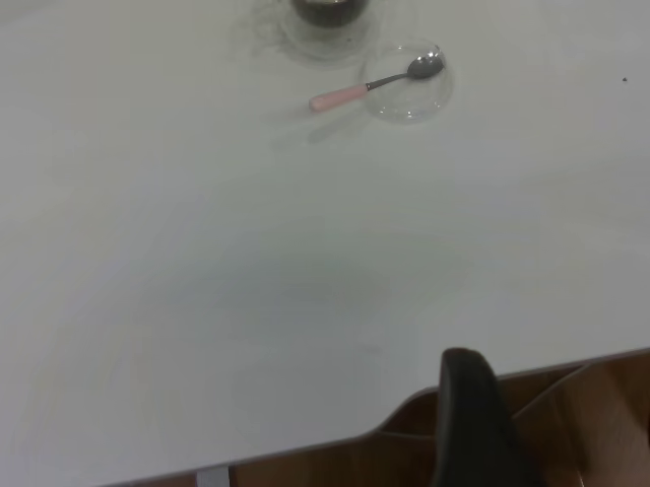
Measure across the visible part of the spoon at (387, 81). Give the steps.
True span ≈ 12.9 cm
Opposite edges: (313, 110), (442, 60)
Span in the image = sqrt((442 - 313)^2 + (110 - 60)^2) = 138 px
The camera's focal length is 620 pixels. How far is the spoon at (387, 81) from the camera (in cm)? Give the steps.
Distance from the camera = focal length * true span / span in the image = 620 * 12.9 / 138 = 58.0 cm
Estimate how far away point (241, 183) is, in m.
0.547
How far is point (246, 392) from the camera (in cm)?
47.3
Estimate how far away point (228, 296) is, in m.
0.505
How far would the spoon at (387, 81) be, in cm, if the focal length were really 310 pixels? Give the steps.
Distance from the camera = focal length * true span / span in the image = 310 * 12.9 / 138 = 29.0 cm
